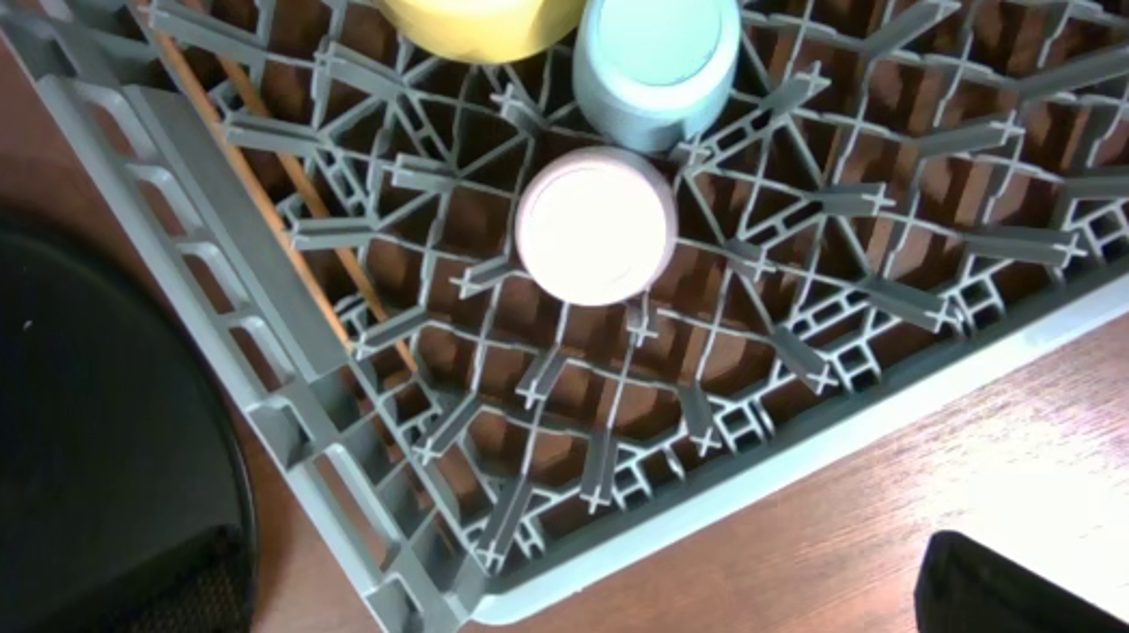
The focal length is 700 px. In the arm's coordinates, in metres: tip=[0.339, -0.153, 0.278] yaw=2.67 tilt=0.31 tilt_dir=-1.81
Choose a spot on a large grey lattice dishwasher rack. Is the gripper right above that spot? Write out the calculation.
Large grey lattice dishwasher rack: at (955, 192)
Going straight down, the gripper lands at: (623, 311)
Offset right in the picture ≈ 0.167 m
Offset up in the picture ≈ 0.060 m
Picture right, in the arm's axes = (cos(yaw), sin(yaw)) = (cos(2.67), sin(2.67)) = (-0.891, 0.454)
Picture up, in the arm's axes = (-sin(yaw), cos(yaw)) = (-0.454, -0.891)
Move = offset right × picture right + offset up × picture up = 0.167 × (-0.891, 0.454) + 0.060 × (-0.454, -0.891) = (-0.176, 0.022) m
Goal = tip + move = (0.339, -0.153) + (-0.176, 0.022) = (0.163, -0.131) m
Distance to move = √((-0.176)² + 0.022²) = 0.177 m
Lined up (within 0.02 m)? 0.177 ≥ 0.02, so no
